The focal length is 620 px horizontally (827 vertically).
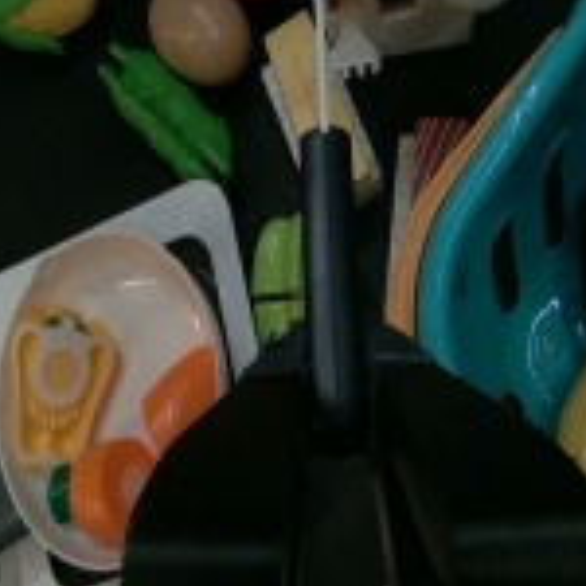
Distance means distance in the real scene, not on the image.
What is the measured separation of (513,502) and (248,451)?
0.117ft

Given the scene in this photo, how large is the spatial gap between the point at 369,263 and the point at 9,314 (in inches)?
7.33

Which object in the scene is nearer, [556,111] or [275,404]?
[275,404]

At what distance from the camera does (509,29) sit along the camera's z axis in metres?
0.305

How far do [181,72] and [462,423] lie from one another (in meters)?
0.262

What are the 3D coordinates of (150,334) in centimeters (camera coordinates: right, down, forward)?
(-6.8, 1.5, 29.2)

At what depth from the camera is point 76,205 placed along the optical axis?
0.344 m

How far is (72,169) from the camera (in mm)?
347

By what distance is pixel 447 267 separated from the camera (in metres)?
0.184

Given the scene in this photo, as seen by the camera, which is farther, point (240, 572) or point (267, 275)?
point (267, 275)

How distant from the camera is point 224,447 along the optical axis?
8.9 cm

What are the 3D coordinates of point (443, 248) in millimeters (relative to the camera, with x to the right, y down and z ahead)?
(45, -10, 185)

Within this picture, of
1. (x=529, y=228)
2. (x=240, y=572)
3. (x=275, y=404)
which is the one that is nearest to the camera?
(x=240, y=572)

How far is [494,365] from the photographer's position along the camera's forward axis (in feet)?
0.879

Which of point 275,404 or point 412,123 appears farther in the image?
point 412,123

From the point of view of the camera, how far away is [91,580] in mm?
291

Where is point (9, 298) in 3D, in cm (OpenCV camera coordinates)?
(-14.8, 0.2, 31.6)

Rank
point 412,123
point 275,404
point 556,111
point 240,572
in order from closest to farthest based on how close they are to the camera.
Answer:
point 240,572 → point 275,404 → point 556,111 → point 412,123

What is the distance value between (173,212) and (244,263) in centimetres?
4.0

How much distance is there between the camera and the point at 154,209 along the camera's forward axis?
30.5 centimetres

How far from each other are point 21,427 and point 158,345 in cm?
6.8

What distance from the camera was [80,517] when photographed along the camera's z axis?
0.879 feet

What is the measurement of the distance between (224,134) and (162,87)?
0.039 metres
